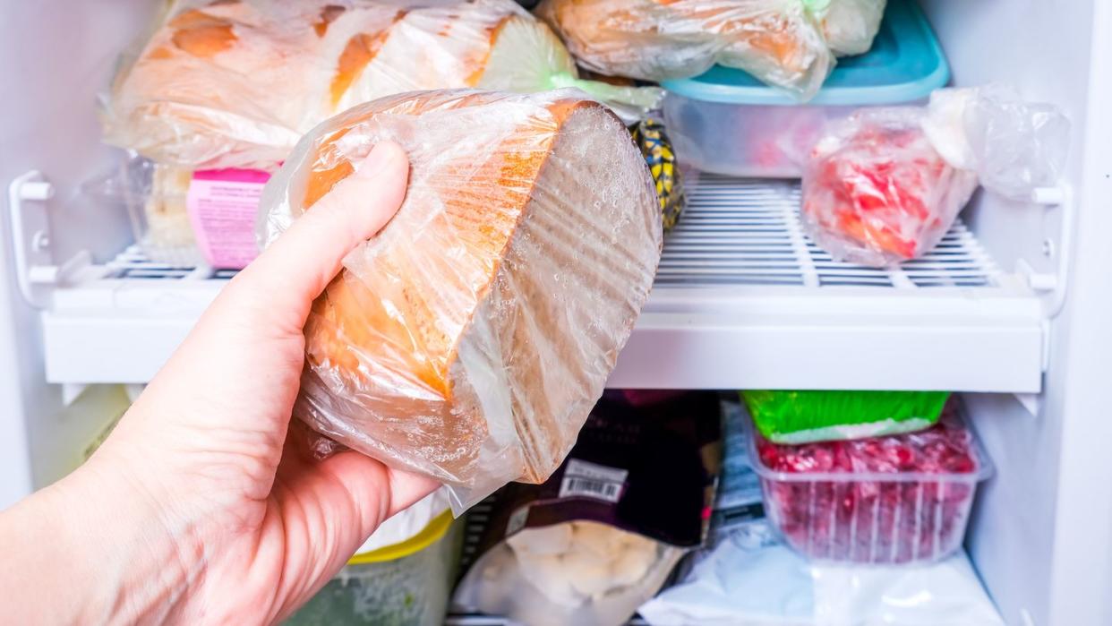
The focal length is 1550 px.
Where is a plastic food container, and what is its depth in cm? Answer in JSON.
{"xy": [873, 493], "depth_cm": 87.1}
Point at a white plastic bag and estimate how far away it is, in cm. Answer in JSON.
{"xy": [923, 170], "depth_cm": 82.2}
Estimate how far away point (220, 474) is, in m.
0.61
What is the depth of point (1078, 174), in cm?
72.6
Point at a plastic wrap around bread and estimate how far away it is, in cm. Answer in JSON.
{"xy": [476, 280], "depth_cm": 59.0}
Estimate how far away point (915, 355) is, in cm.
75.3
